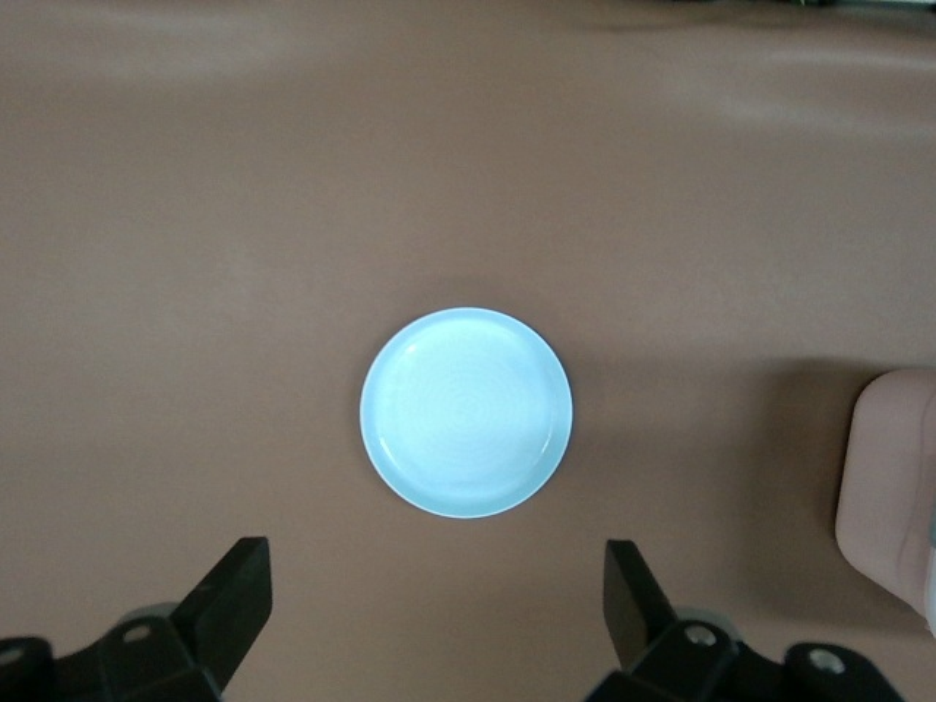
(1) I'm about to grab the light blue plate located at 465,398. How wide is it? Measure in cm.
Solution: 18.6 cm.
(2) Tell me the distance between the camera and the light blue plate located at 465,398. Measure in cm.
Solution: 51.0 cm.
